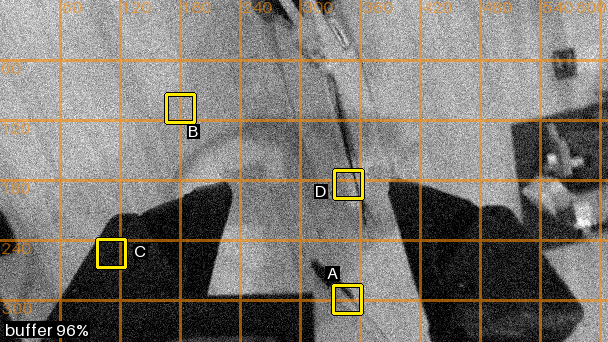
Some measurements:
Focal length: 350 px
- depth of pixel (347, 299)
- Around 15.9 in
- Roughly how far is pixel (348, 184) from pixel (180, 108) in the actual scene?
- Around 7.7 in
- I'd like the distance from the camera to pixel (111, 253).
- Around 4.9 in
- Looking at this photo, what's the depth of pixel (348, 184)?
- Around 11.8 in
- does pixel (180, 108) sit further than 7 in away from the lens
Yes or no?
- Yes
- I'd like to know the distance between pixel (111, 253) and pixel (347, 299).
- Around 12.9 in
